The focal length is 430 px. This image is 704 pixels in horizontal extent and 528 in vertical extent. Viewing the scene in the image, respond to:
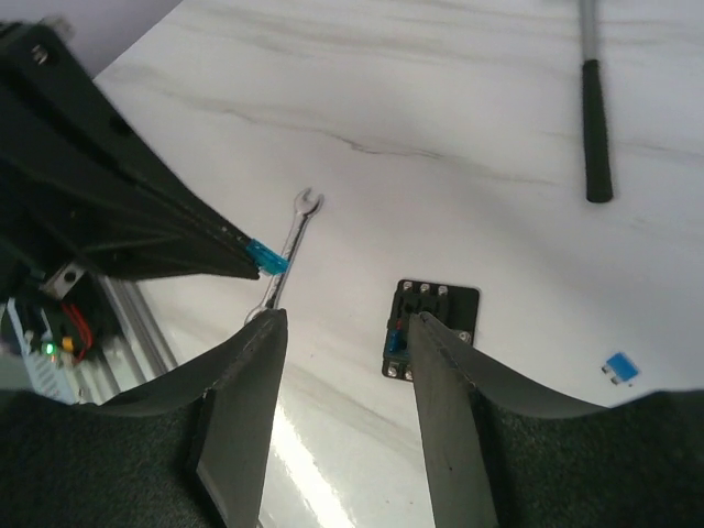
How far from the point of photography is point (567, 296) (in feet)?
1.127

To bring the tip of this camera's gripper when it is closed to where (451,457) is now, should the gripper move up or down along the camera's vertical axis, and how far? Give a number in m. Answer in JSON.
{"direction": "down", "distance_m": 0.021}

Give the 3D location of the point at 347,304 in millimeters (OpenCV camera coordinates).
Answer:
(-7, 34, 395)

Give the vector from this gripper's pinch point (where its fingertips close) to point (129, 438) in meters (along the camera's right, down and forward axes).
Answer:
(-0.019, 0.001, -0.102)

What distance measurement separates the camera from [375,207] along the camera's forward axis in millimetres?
417

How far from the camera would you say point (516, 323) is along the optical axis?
0.348 m

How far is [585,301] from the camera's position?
0.338 meters

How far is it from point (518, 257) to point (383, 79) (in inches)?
9.50

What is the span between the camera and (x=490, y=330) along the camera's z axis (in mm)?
353

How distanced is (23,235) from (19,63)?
0.075m

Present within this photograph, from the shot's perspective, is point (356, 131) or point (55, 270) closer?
point (55, 270)

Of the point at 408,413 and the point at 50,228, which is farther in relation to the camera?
the point at 408,413

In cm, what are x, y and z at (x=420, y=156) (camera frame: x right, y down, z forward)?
(6.3, -10.7, 41.9)

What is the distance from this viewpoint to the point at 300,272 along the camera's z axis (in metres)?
0.418

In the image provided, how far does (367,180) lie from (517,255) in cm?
15.9

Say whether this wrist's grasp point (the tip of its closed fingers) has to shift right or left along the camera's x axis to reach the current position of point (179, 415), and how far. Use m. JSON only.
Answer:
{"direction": "left", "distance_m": 0.018}

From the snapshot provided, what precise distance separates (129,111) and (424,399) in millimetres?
606

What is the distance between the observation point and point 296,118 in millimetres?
480

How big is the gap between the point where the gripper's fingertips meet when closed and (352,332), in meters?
0.240

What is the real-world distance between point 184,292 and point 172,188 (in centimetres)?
29.8

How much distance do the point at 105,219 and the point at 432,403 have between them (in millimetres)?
163

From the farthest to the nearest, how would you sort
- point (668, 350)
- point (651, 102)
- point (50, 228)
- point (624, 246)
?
1. point (651, 102)
2. point (624, 246)
3. point (668, 350)
4. point (50, 228)

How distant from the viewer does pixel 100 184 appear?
0.549 ft

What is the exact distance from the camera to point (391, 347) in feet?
1.129

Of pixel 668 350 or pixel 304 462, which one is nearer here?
pixel 668 350

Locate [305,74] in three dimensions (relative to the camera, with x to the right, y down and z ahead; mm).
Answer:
(-58, -222, 497)

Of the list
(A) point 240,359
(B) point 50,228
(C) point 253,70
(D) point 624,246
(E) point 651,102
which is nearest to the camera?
(A) point 240,359
